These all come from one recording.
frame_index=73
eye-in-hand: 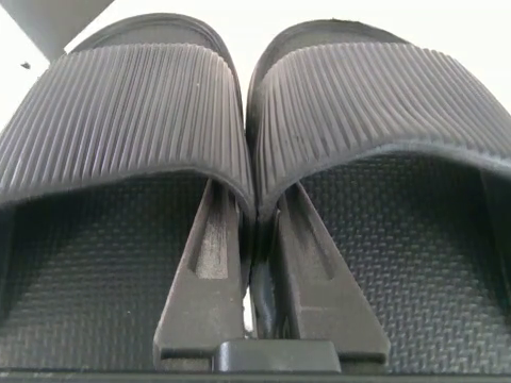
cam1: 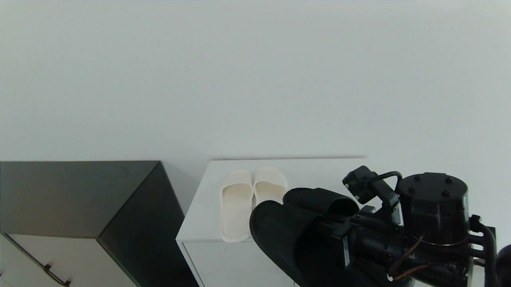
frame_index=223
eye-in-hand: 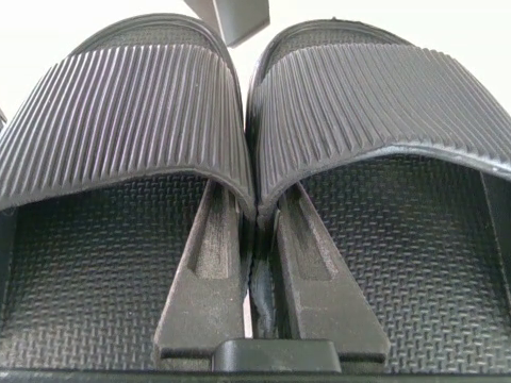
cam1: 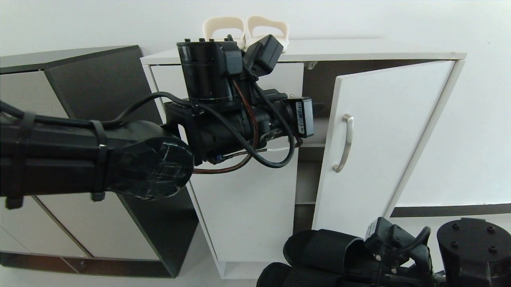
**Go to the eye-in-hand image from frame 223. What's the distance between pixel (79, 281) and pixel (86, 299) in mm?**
~6 millimetres

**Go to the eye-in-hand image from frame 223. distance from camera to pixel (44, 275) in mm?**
~102 millimetres

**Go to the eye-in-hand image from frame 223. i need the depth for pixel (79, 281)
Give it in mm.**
~103 millimetres

